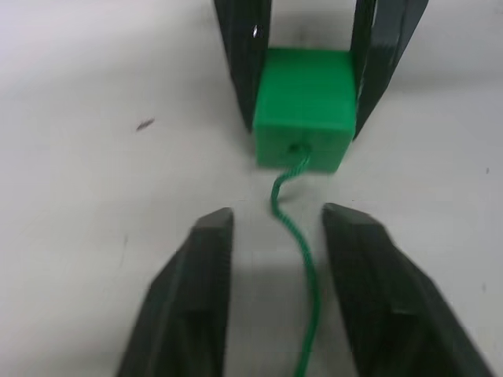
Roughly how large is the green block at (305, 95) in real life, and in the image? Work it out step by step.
Real span ≈ 3.2 cm
Edges: (302, 155), (308, 51)
Span in the image = sqrt((308 - 302)^2 + (155 - 51)^2) = 104 px
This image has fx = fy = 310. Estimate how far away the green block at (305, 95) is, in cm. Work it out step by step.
Distance from the camera = focal length * real span / span in the image = 310 * 3.2 / 104 = 9.5 cm
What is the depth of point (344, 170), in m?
0.109
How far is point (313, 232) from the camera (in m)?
0.100
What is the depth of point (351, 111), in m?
0.086
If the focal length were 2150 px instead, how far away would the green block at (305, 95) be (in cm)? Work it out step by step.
Distance from the camera = focal length * real span / span in the image = 2150 * 3.2 / 104 = 66.2 cm
